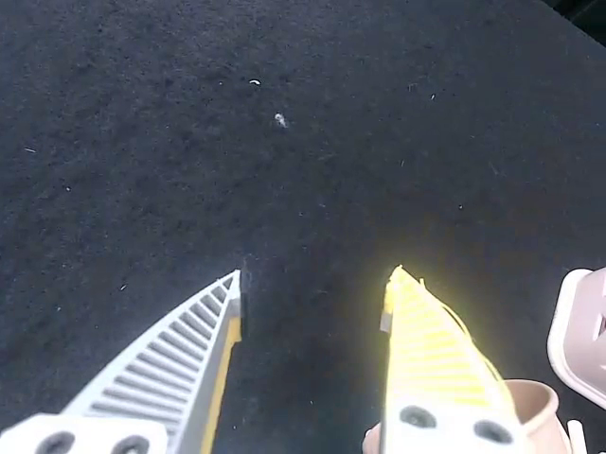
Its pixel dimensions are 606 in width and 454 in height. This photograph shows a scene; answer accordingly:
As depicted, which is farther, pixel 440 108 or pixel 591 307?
pixel 440 108

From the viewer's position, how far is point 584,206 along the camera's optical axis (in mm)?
280

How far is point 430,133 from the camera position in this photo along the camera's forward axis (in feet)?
0.91

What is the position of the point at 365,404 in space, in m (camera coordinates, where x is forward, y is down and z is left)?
(0.201, 0.085, -0.034)

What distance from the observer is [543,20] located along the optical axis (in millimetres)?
350

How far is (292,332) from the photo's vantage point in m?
0.21

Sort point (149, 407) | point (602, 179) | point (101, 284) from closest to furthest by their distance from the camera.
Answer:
point (149, 407) < point (101, 284) < point (602, 179)

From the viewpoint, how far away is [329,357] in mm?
206

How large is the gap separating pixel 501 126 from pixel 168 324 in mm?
271

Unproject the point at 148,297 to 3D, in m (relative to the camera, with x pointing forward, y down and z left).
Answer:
(0.200, 0.035, 0.067)

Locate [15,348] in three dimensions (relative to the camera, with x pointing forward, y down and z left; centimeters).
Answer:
(18.1, 5.3, 11.6)

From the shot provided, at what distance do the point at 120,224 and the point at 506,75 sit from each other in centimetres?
28.2

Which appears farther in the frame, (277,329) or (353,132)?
(353,132)

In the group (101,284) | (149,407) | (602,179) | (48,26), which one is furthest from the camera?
(602,179)

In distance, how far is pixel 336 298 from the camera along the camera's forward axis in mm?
219

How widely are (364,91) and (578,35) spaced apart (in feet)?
0.70

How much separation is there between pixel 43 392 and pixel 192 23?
216 mm

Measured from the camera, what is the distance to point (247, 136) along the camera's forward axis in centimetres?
24.5

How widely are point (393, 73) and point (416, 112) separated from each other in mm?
32

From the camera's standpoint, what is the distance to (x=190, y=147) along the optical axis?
0.768ft

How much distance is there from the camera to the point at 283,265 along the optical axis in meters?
0.22

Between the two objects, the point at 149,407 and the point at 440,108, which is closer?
the point at 149,407

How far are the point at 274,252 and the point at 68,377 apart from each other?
0.347ft
